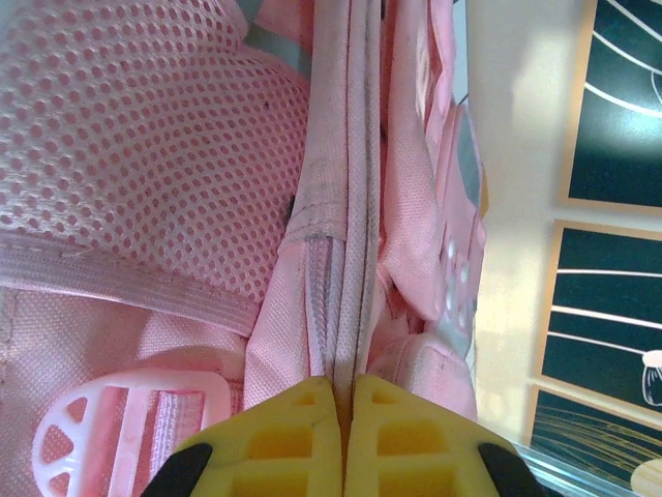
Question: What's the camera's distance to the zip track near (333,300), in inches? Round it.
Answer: Approximately 4 in.

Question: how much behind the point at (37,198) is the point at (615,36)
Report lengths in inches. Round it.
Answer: Approximately 11 in.

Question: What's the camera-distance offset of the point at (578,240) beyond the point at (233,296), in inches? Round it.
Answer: Approximately 15 in.

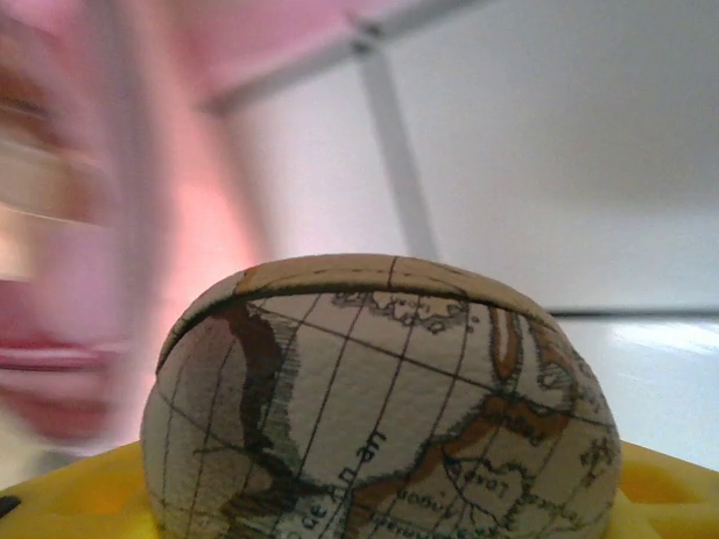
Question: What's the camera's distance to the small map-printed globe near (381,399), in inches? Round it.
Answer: Approximately 2 in.

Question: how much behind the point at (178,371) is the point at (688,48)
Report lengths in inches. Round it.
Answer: Approximately 2 in.

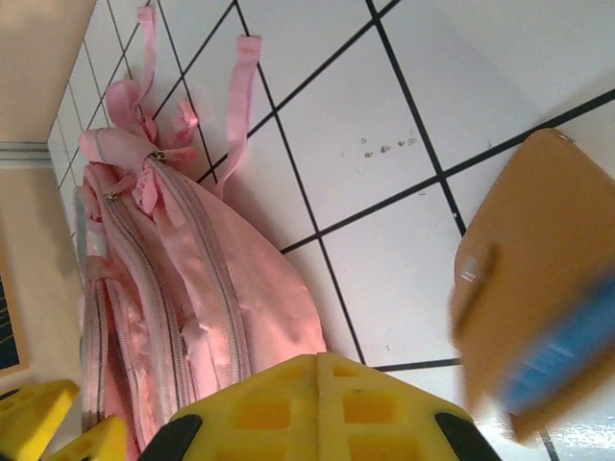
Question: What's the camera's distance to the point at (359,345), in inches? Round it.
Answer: Approximately 10 in.

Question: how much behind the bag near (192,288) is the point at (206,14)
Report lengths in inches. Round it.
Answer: Approximately 3 in.

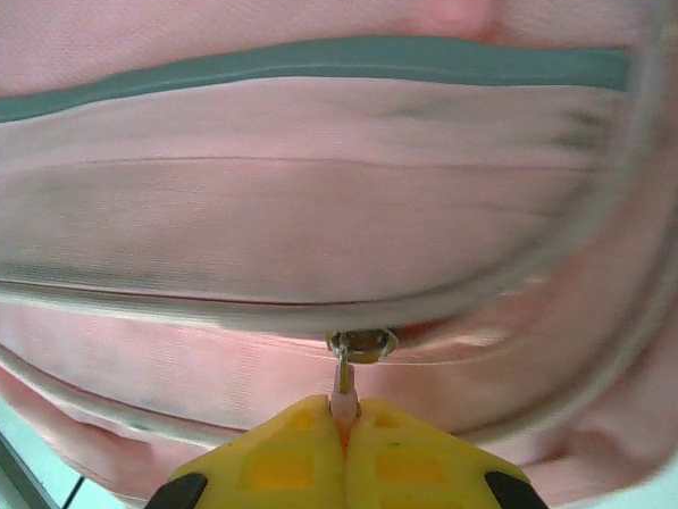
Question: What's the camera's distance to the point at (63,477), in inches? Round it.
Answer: Approximately 12 in.

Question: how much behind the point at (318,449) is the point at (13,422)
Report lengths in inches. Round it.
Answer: Approximately 10 in.

